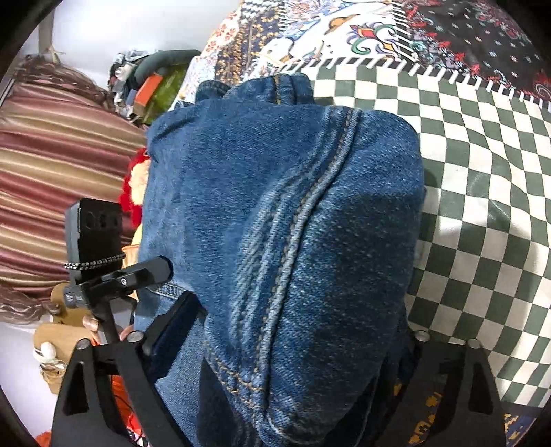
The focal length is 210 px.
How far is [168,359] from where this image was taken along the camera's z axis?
0.231 ft

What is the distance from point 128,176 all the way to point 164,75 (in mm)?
1055

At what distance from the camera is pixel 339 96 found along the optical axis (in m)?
0.118

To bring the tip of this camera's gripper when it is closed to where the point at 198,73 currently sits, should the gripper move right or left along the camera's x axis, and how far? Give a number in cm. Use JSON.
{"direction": "left", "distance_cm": 19.0}

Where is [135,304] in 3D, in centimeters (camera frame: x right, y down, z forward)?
(-15.2, 7.7, 17.7)

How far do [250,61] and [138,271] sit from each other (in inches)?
14.01

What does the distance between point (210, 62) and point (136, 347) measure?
1.758 ft

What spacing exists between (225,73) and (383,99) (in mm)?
371

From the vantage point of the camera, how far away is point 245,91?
0.101m

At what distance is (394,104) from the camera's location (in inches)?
3.91

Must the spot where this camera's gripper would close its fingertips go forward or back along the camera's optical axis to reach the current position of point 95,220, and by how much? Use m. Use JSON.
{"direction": "forward", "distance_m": 0.029}

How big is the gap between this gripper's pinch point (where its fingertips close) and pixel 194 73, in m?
0.546

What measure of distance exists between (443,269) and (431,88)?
4.54 inches

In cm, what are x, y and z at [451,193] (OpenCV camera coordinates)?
(9.1, -2.0, 8.2)

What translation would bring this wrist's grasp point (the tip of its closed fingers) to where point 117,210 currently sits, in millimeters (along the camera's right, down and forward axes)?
(-196, -63, 74)

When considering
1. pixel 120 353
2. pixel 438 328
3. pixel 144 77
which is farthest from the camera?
pixel 144 77

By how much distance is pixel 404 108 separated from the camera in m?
0.096

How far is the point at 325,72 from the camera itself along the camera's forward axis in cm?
12.0

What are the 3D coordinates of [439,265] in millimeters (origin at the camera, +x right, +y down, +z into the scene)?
(84, 18, 86)

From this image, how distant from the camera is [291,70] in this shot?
0.442ft

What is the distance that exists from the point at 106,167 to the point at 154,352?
1.893 m

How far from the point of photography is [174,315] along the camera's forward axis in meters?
0.085

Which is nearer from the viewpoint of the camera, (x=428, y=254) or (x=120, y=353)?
(x=120, y=353)

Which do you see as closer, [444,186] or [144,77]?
[444,186]

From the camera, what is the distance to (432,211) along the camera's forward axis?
0.294 feet

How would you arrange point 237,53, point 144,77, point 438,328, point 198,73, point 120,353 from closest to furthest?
point 120,353, point 438,328, point 237,53, point 198,73, point 144,77
